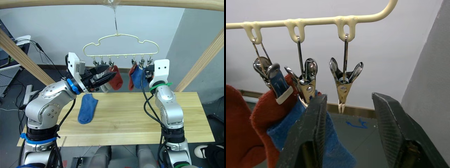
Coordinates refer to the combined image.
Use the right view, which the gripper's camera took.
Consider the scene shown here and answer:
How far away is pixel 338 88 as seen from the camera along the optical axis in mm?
146

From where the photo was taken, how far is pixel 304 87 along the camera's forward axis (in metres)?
0.144

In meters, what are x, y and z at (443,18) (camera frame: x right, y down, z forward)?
(0.465, -0.287, 0.594)

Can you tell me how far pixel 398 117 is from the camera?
0.069 meters

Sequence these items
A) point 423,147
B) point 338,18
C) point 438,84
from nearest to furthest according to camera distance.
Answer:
point 423,147 < point 338,18 < point 438,84

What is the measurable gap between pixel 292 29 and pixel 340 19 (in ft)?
0.141

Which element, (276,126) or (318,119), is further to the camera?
(276,126)

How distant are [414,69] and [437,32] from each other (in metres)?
0.255

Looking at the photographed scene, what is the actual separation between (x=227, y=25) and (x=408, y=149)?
0.554 feet

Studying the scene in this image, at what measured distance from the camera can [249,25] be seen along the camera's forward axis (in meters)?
0.121

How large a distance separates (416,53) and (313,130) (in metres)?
0.878

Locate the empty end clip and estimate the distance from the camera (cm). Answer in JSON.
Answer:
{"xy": [345, 82], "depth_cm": 14.4}

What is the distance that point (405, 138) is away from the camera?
6.1 cm

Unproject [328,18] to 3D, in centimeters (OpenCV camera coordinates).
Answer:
(-0.8, -5.3, 11.2)

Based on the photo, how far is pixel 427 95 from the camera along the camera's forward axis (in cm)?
69.4

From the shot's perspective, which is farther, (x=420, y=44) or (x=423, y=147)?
(x=420, y=44)

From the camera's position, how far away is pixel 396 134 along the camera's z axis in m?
0.066

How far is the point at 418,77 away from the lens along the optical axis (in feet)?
2.492
